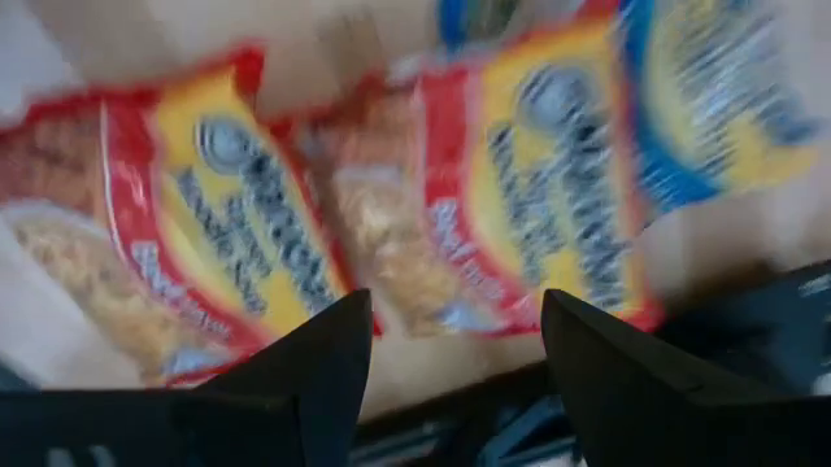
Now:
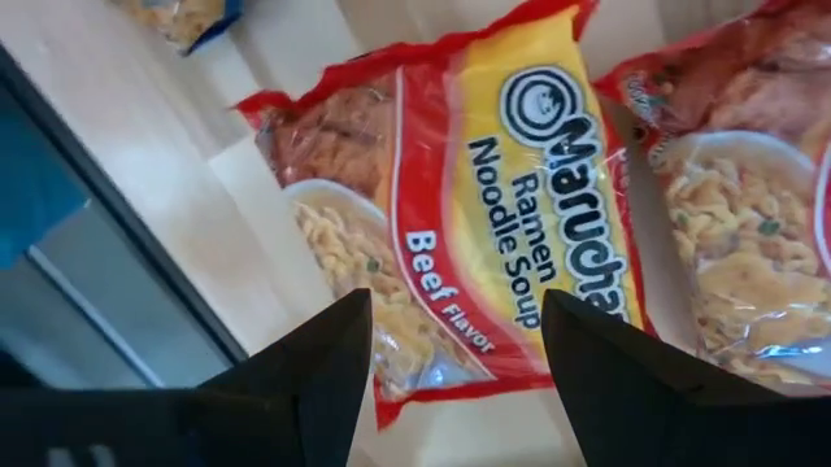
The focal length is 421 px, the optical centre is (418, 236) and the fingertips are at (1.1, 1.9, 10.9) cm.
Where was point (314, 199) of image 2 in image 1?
[33, 221]
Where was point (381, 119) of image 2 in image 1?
[88, 151]
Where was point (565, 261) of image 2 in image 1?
[277, 261]
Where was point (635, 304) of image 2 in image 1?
[339, 287]
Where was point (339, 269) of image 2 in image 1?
[73, 279]
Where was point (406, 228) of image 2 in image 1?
[128, 242]
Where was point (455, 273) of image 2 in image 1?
[183, 276]
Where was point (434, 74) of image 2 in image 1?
[133, 114]
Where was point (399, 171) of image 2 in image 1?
[112, 195]
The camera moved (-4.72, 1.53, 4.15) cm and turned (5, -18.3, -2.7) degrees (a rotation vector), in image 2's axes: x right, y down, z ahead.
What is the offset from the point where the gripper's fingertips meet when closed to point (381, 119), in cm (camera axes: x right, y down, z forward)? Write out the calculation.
In image 1: (88, 151)
Lens distortion: small
Without the rotation = (88, 151) rotated by (-5, 18.3, 2.7) degrees = (272, 190)
Parallax in x = 272 − 381 = -109 px
Pixels from centre = 272 − 418 = -146 px
Depth = (focal length × move right − pixels from centre × move ahead) ÷ parallax = (421 × (-4.72) − (-146) × 4.15) ÷ (-109) = (-1987.12 − (-605.9)) ÷ (-109) = -1381.22 ÷ (-109) = 12.7 cm
Right of the camera = (x − centre x) × depth ÷ focal length = (381 − 418) × 12.7 ÷ 421 = -1.1 cm
Down from the camera = (y − centre y) × depth ÷ focal length = (119 − 236) × 12.7 ÷ 421 = -3.5 cm
Offset = (right, down, depth) − fingertips = (-1.1, -3.5, 12.7) − (1.1, 1.9, 10.9) = (-2.2, -5.4, 1.8) cm
Between the fingers? no
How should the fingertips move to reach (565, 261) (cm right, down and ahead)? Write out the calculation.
In image 1: (277, 261)
Lens distortion: small
Without the rotation = (277, 261) rotated by (-5, 18.3, 2.7) degrees = (414, 293)
Parallax in x = 414 − 565 = -151 px
Pixels from centre = 414 − 418 = -4 px
Depth = (focal length × move right − pixels from centre × move ahead) ÷ parallax = (421 × (-4.72) − (-4) × 4.15) ÷ (-151) = (-1987.12 − (-16.6)) ÷ (-151) = -1970.52 ÷ (-151) = 13.0 cm
Right of the camera = (x − centre x) × depth ÷ focal length = (565 − 418) × 13.0 ÷ 421 = 4.5 cm
Down from the camera = (y − centre y) × depth ÷ focal length = (261 − 236) × 13.0 ÷ 421 = 0.8 cm
Offset = (right, down, depth) − fingertips = (4.5, 0.8, 13.0) − (1.1, 1.9, 10.9) = (3.4, -1.1, 2.1) cm
Between the fingers? no
